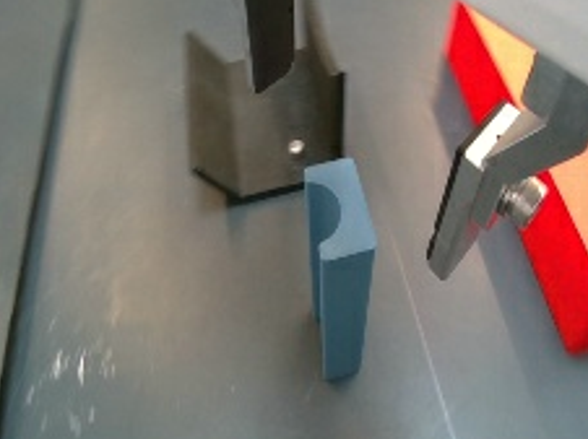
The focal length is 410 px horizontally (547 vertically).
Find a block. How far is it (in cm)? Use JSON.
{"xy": [342, 240], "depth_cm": 16.5}
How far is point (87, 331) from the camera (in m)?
0.257
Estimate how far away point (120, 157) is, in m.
0.322
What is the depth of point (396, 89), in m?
0.356
